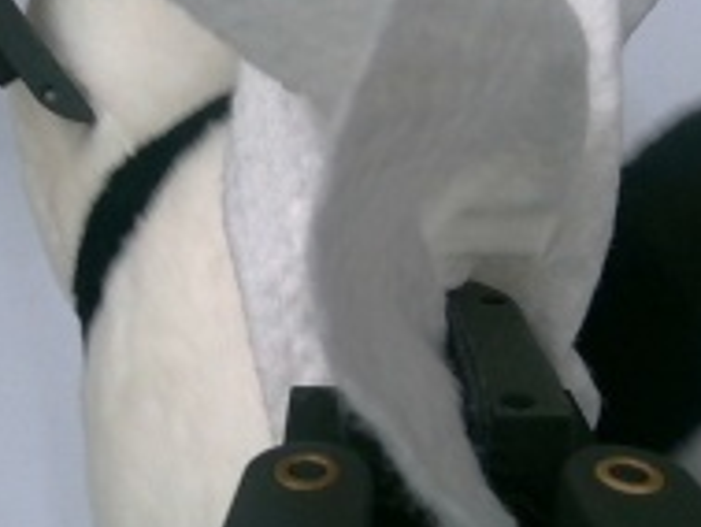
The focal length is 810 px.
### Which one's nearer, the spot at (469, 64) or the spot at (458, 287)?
the spot at (469, 64)

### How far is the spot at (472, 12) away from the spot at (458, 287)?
1.7 inches

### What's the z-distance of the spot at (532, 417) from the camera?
3.0 inches

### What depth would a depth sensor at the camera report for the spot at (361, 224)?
3.8 inches

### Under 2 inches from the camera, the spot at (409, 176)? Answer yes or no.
no

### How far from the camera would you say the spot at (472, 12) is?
3.6 inches

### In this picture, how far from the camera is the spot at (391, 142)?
3.8 inches

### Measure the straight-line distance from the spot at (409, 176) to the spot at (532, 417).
1.5 inches

